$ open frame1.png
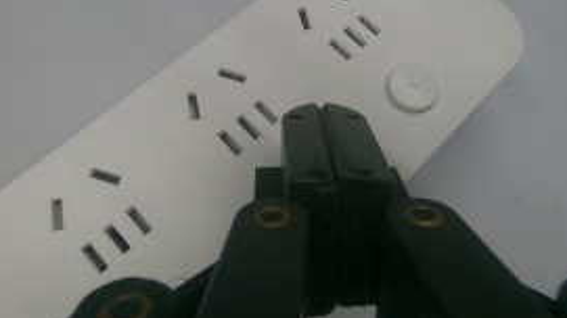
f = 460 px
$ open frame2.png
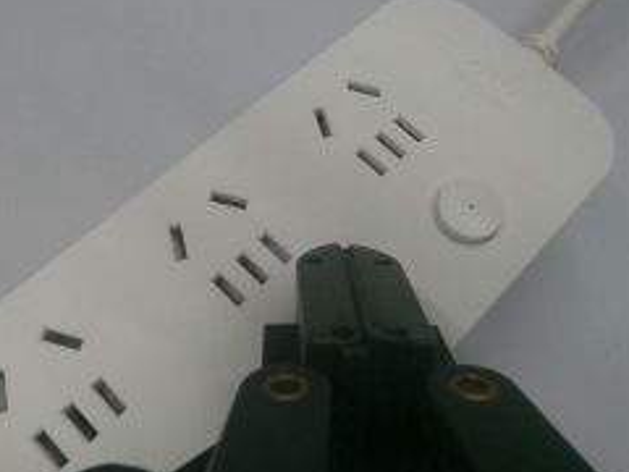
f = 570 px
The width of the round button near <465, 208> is 0.014 m.
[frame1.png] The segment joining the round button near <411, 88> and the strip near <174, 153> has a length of 0.066 m.
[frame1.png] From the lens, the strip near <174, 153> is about 0.116 m away.
